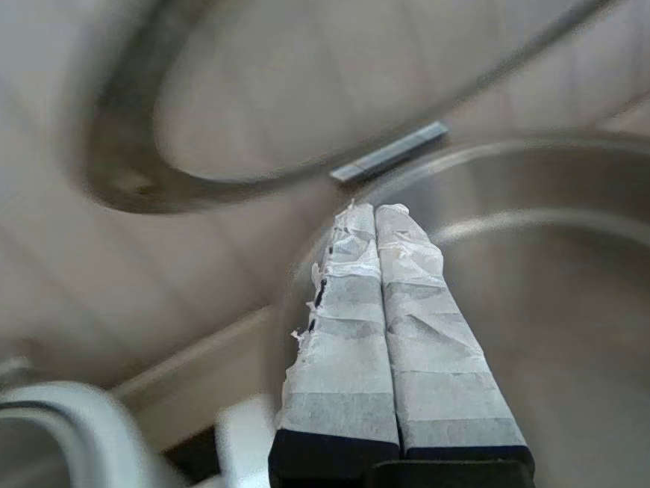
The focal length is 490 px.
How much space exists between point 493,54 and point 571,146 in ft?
0.381

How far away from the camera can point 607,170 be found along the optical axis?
1.187 feet

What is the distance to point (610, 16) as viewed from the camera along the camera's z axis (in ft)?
1.466

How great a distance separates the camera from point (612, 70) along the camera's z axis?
484 mm

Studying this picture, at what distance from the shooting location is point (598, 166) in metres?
0.364

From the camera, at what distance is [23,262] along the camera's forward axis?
0.402 meters

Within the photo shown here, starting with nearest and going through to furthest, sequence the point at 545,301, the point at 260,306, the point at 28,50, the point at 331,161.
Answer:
1. the point at 28,50
2. the point at 545,301
3. the point at 331,161
4. the point at 260,306

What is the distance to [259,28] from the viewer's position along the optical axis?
360 millimetres

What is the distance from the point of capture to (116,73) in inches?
13.66

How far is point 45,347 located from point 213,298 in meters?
0.158

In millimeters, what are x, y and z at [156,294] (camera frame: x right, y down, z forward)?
(-159, 48, 460)

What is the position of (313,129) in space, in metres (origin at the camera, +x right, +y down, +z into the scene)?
(-0.010, -0.098, 0.419)

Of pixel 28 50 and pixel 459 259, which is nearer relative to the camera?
pixel 28 50

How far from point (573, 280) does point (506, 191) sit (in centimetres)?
9.0

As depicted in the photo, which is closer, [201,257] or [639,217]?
[639,217]

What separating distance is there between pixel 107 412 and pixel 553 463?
11.30 inches

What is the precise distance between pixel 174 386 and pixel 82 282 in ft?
0.444

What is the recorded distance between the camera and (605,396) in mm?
313

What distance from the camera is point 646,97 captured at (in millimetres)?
522

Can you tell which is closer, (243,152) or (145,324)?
(243,152)

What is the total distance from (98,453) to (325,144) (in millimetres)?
290

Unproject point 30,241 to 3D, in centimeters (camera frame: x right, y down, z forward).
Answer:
(-23.8, -0.2, 39.4)

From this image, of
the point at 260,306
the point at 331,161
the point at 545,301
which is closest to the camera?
the point at 545,301
